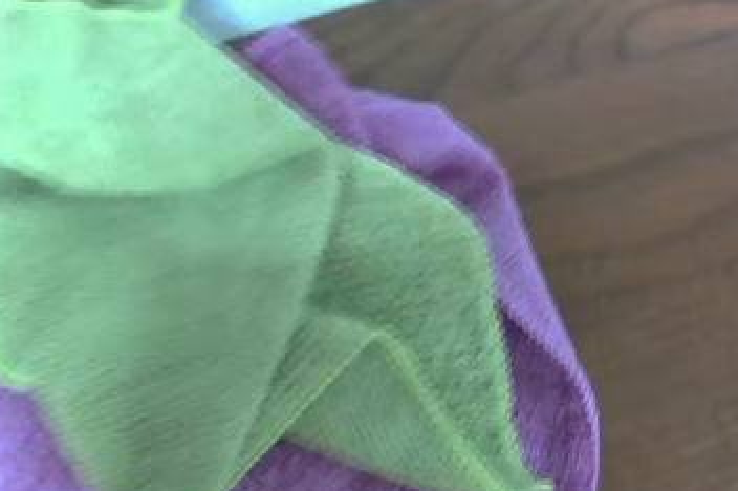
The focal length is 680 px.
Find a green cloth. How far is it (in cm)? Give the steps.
Location: (181, 265)
Edges: (69, 449), (338, 143)
Size in the image = sqrt((338 - 69)^2 + (449 - 143)^2) = 407 px
Actual size ≈ 9.9 cm
Distance from the camera = focal length * actual size / size in the image = 680 * 9.9 / 407 = 16.5 cm
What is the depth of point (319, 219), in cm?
16.6
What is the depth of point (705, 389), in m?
0.22
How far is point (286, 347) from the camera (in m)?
0.16
